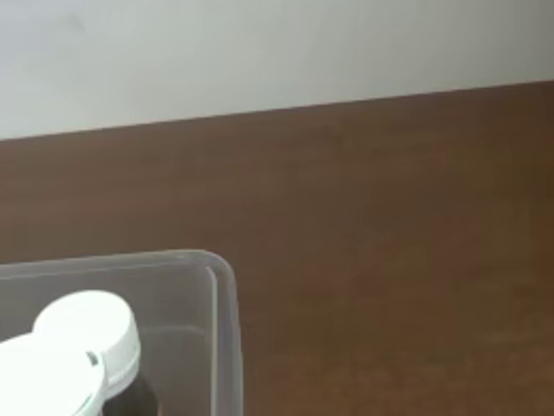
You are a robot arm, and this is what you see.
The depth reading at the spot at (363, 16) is 593 mm.
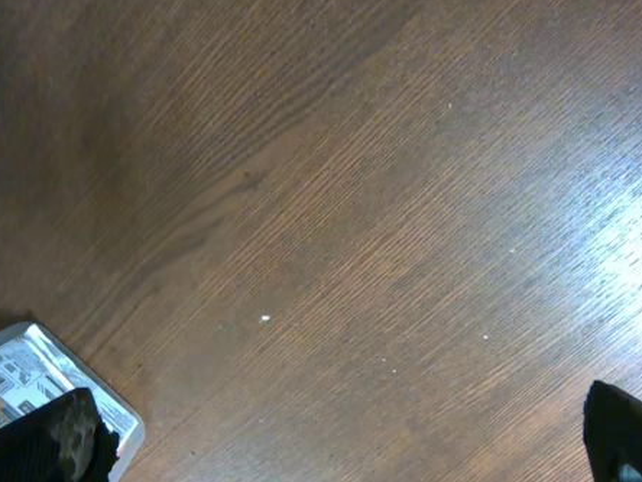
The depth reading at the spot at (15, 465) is 66 mm.
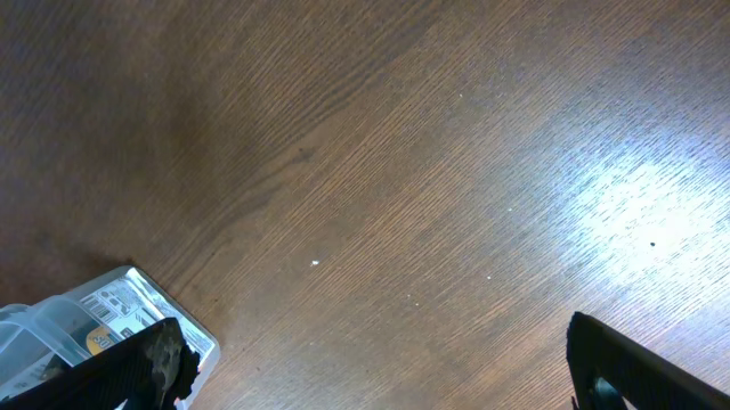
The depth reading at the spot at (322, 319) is 303 mm.
